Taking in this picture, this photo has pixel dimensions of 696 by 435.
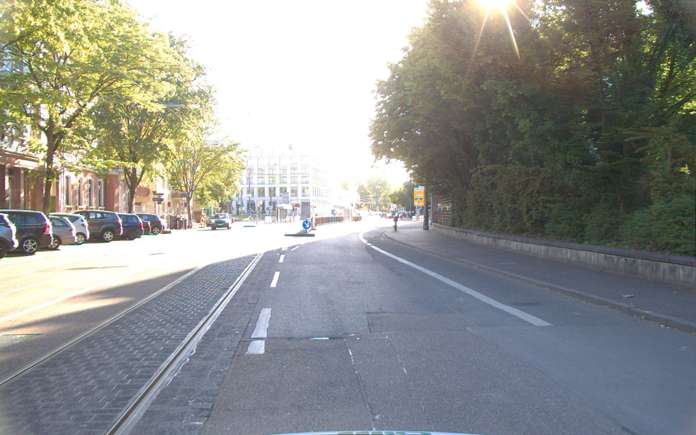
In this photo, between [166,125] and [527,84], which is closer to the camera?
[527,84]

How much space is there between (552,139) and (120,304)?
11875 millimetres

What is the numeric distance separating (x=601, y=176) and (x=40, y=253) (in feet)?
70.8

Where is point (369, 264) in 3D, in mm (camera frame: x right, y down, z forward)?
(483, 1474, 17927)

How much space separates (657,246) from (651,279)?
4.37 ft

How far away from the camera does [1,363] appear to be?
6242 mm

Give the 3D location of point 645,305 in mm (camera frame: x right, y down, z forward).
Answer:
(4798, 1433, 9643)

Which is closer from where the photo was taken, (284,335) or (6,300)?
(284,335)

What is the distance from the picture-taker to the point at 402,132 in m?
33.1

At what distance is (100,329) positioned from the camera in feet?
26.2

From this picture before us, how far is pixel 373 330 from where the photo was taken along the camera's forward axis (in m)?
8.03

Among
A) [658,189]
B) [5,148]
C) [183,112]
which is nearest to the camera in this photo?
[658,189]

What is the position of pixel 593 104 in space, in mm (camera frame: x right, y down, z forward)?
(6073, -2634, 14839)

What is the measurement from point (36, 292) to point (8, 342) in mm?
5204

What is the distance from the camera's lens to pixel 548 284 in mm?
12774

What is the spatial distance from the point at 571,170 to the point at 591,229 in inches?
72.8

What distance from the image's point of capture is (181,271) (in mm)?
15898

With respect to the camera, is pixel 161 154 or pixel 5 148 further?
pixel 161 154

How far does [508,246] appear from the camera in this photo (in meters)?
22.7

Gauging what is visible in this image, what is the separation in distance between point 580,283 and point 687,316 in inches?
154

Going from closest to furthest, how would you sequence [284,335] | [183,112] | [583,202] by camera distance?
[284,335], [583,202], [183,112]

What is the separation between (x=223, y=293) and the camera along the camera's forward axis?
38.0 ft

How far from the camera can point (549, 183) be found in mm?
19893
